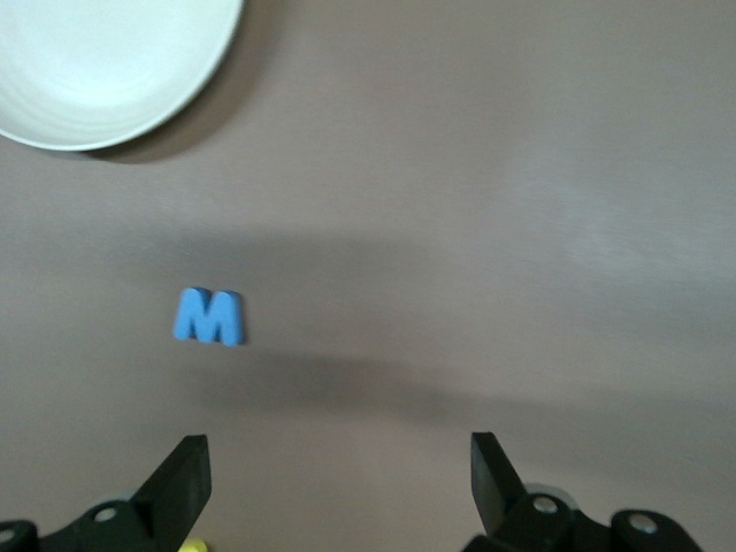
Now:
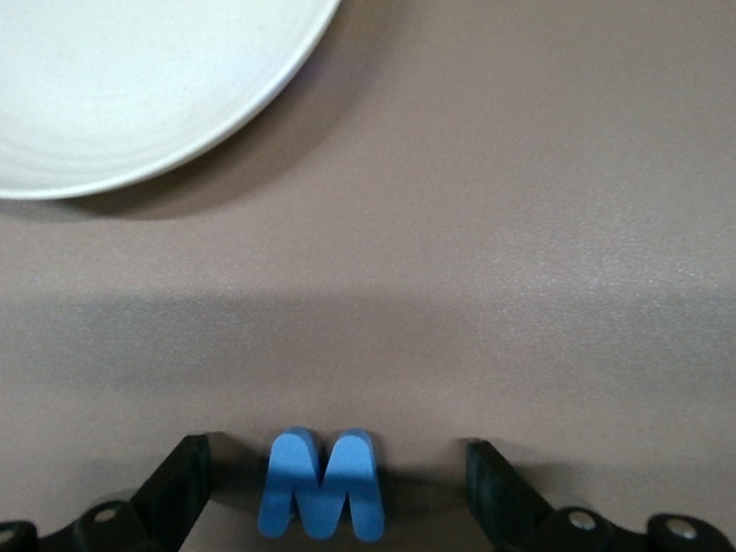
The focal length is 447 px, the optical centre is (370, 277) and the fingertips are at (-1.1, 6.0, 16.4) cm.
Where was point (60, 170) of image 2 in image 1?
[71, 130]
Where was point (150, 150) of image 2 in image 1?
[123, 123]
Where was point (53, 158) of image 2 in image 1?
[66, 121]
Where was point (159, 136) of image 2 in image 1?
[129, 114]
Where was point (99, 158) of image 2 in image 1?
[94, 124]
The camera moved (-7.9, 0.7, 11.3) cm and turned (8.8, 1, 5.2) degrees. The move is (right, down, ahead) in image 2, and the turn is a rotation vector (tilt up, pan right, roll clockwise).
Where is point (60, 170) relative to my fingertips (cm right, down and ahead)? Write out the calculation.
In image 1: (71, 130)
Lens distortion: small
Corrected for the turn = (71, 130) rotated by (-8.8, -1, -5.2) degrees = (61, 229)
Parallax in y = 229 - 170 = 59 px
Pixels from centre = 229 - 277 = -48 px
Depth = (focal length · move down - pixels from centre · move ahead) / parallax = (447 · 0.7 - (-48) · 11.3) / 59 = (312.9 - (-542.4)) / 59 = 855.3 / 59 = 14.5 cm
Right of the camera = (x - centre x) · depth / focal length = (60 - 370) · 14.5 / 447 = -10.1 cm
Down from the camera = (y - centre y) · depth / focal length = (170 - 277) · 14.5 / 447 = -3.5 cm
From the fingertips = (right, down, depth) - fingertips = (-10.1, -3.5, 14.5) - (-1.1, 6.0, 16.4) = (-9.0, -9.5, -1.9) cm
Between the fingers? no
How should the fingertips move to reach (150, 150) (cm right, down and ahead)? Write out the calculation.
In image 1: (123, 123)
Lens distortion: small
Corrected for the turn = (123, 123) rotated by (-8.8, -1, -5.2) degrees = (112, 218)
Parallax in y = 218 - 150 = 68 px
Pixels from centre = 218 - 277 = -59 px
Depth = (focal length · move down - pixels from centre · move ahead) / parallax = (447 · 0.7 - (-59) · 11.3) / 68 = (312.9 - (-666.7)) / 68 = 979.6 / 68 = 14.4 cm
Right of the camera ≈ -7.2 cm
Down from the camera ≈ -4.2 cm
From the fingertips = (right, down, depth) - fingertips = (-7.2, -4.2, 14.4) - (-1.1, 6.0, 16.4) = (-6.1, -10.2, -2.0) cm
Between the fingers? no
